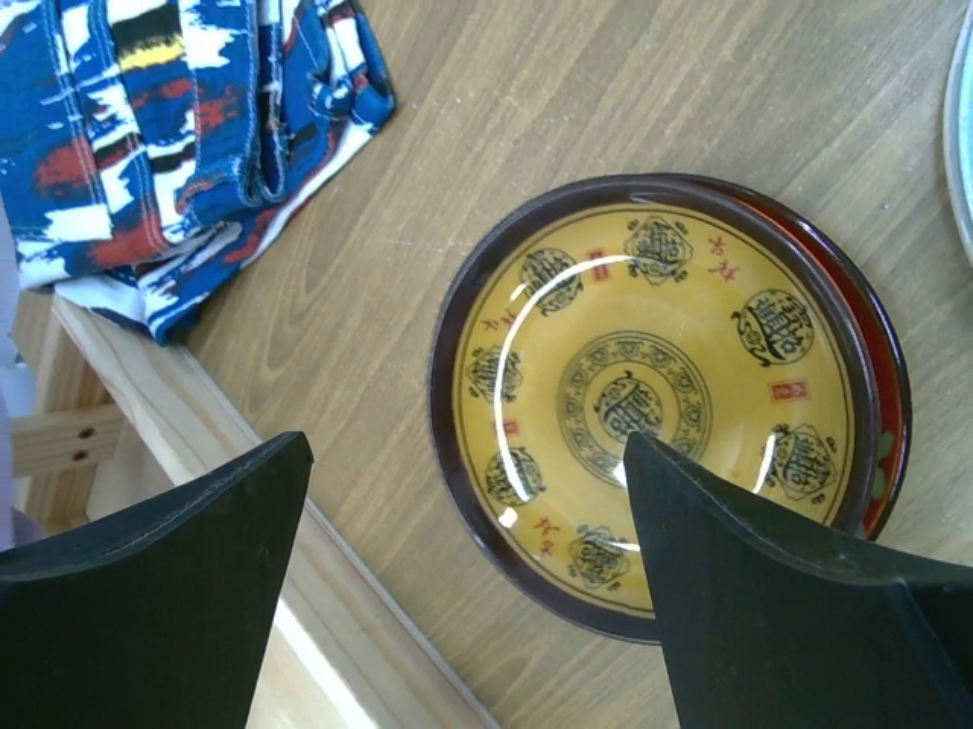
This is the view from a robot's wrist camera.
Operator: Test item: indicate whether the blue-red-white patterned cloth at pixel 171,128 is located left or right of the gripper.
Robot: Left
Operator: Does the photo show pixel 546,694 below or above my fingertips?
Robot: Below
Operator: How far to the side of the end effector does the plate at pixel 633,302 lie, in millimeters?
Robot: 54 millimeters right
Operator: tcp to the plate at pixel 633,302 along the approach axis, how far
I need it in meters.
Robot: ~0.065 meters
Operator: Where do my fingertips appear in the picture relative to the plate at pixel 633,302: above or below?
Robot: Below
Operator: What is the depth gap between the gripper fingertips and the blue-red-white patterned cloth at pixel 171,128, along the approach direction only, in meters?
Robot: ~0.218 meters
